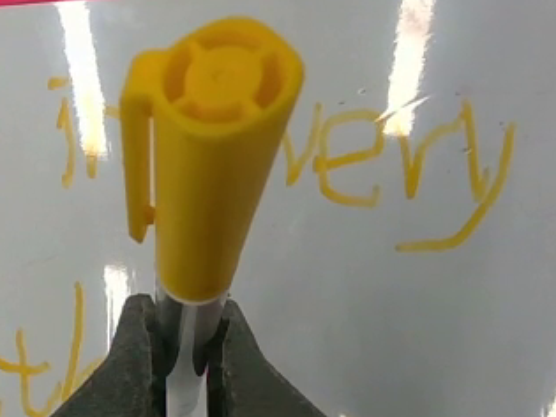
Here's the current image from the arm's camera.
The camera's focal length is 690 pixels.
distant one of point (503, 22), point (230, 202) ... point (503, 22)
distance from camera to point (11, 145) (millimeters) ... 228
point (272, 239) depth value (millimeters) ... 215
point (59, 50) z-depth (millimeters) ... 224
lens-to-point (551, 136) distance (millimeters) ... 200
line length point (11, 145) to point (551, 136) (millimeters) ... 168
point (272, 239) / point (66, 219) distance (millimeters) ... 70
